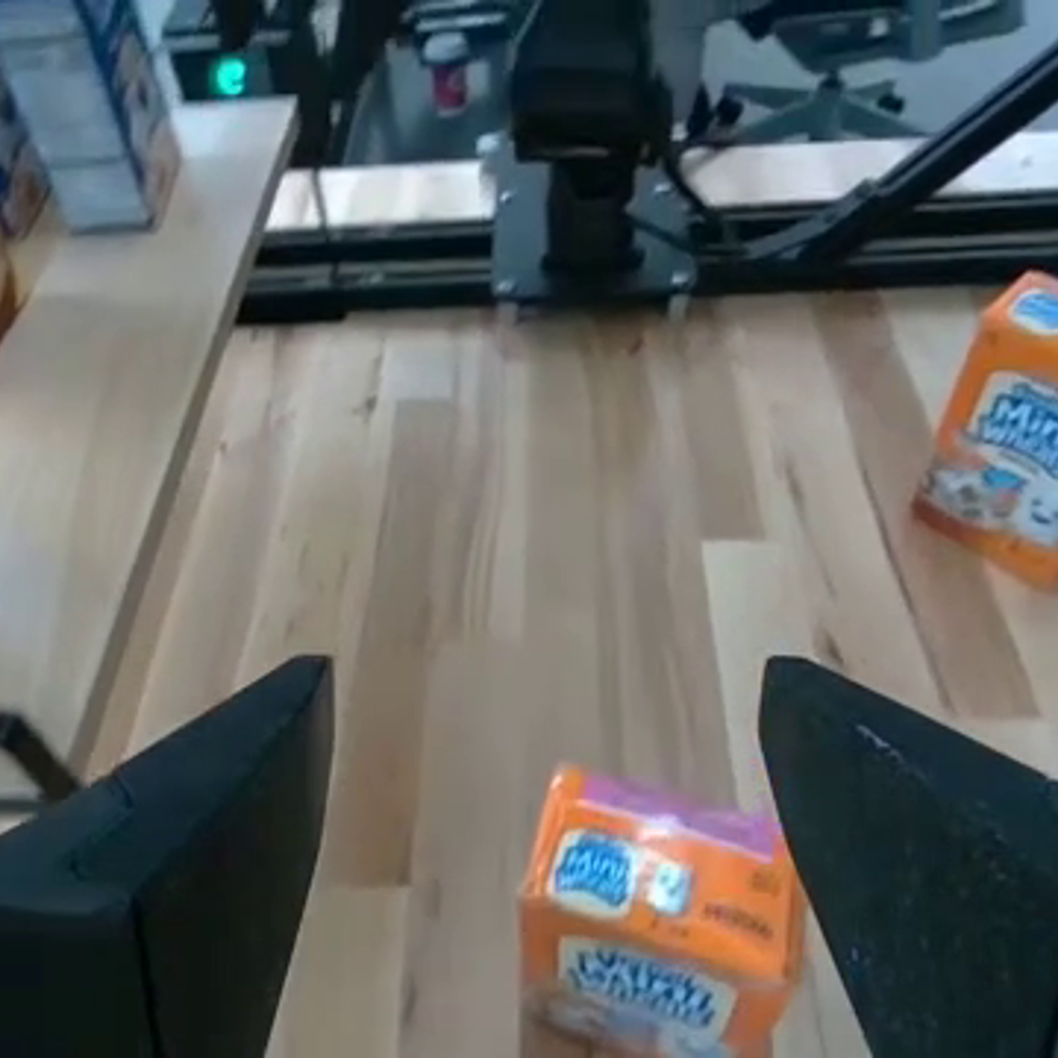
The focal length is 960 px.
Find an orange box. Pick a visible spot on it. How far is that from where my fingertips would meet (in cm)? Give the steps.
Where the fingertips would meet: at (561, 704), depth: about 11.0 cm
Orange box: at (659, 912), depth: about 24.2 cm
Ahead = object depth - fingertip depth = 24.2 - 11.0 = 13.2 cm
Right of the fingertips: about 3.7 cm
Down from the fingertips: about 7.7 cm
Distance = sqrt(ahead^2 + right^2 + down^2) = sqrt(13.2^2 + 3.7^2 + 7.7^2) = 15.7 cm
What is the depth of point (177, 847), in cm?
6.4
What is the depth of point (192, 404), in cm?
35.5
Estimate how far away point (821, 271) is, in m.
0.593
